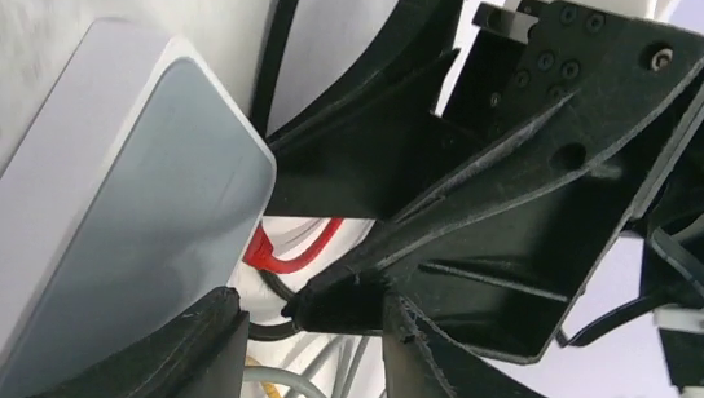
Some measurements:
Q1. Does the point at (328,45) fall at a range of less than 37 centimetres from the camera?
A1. Yes

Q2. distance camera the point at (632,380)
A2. 73.1 centimetres

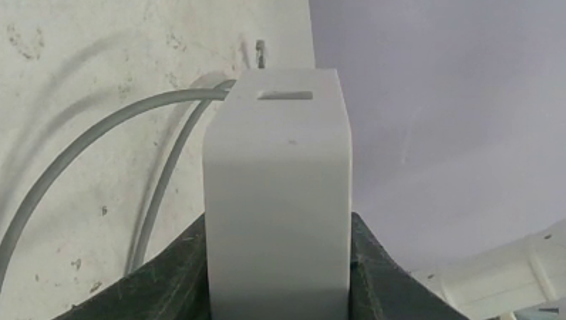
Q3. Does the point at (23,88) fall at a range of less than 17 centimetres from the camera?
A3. No

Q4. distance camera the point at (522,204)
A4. 86.4 centimetres

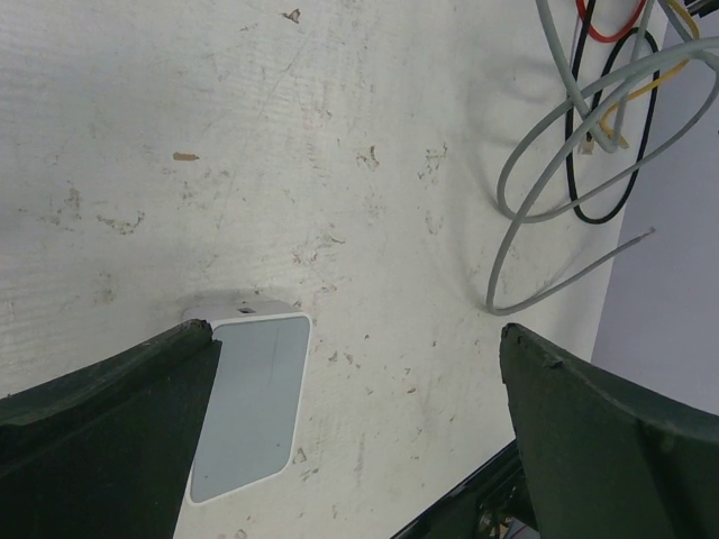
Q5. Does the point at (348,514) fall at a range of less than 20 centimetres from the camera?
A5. No

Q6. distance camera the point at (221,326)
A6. 23.8 centimetres

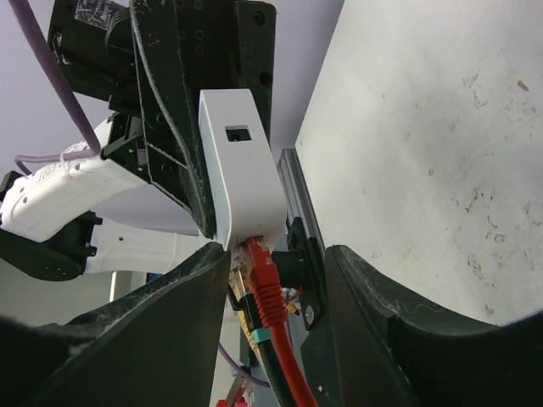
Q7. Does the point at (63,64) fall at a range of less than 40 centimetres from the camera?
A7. Yes

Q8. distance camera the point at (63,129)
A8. 70.0 centimetres

